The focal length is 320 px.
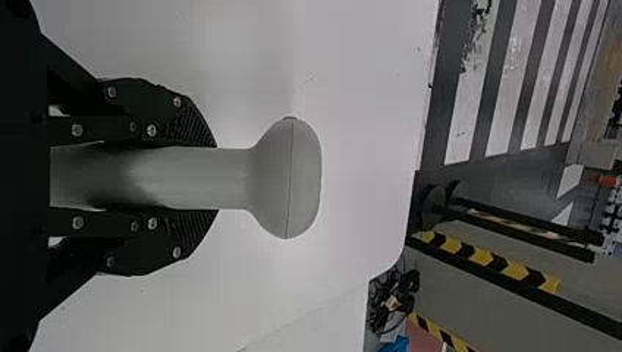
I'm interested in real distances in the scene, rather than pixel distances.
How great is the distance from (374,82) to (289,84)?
0.122 metres

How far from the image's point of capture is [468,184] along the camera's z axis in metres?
2.610

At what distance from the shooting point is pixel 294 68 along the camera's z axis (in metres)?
0.290

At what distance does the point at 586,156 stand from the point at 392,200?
6164 millimetres

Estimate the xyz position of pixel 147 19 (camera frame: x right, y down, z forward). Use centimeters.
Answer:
(-11.0, -10.1, 20.6)

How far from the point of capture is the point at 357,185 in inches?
15.41

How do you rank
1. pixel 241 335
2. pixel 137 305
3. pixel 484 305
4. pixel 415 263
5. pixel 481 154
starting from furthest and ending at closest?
pixel 481 154 > pixel 415 263 > pixel 484 305 > pixel 241 335 > pixel 137 305

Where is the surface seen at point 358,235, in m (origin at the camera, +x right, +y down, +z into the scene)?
(0.056, 0.080, 0.418)

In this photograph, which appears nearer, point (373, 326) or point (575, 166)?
point (373, 326)

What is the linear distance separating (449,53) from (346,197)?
187.7cm

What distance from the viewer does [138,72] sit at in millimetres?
210

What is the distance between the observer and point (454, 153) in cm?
228.6

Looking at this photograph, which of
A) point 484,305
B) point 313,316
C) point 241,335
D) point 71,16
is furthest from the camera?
point 484,305

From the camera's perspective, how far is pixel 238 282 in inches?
12.04

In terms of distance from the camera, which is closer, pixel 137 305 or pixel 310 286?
pixel 137 305

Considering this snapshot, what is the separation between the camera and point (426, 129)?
1.945 m

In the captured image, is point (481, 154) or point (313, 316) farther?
point (481, 154)

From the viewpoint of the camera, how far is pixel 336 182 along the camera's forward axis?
1.199 feet

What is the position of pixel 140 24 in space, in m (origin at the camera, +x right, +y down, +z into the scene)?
(-0.113, -0.097, 0.204)

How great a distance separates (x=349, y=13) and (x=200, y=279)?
291 mm

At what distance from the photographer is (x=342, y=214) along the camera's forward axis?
0.386 metres

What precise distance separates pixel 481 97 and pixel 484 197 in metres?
1.019

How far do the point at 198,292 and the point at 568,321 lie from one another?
82.69 inches
